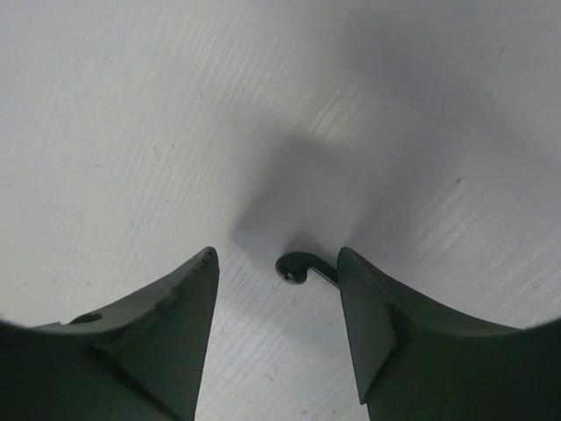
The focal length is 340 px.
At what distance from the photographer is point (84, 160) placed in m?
0.172

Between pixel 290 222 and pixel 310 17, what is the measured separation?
8.2 centimetres

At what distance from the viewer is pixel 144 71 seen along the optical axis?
150 mm

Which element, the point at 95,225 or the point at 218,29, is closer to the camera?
the point at 218,29

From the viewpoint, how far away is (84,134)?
0.550ft

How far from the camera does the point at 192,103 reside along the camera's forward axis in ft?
0.489

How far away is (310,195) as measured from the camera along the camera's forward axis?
0.483 feet

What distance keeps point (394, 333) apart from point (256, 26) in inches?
4.76

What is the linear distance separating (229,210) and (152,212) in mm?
42

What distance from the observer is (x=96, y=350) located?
5.1 cm

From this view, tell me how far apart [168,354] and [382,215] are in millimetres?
97

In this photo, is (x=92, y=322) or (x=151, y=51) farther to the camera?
(x=151, y=51)

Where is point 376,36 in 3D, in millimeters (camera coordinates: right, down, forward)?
(35, -65, 124)

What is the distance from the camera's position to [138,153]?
163mm

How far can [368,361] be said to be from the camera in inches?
3.90

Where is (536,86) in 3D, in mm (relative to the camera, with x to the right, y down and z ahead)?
(88, -44, 116)

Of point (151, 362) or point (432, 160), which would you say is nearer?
point (151, 362)

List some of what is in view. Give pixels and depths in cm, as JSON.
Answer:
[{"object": "black earbud", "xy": [302, 266], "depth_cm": 15.1}]
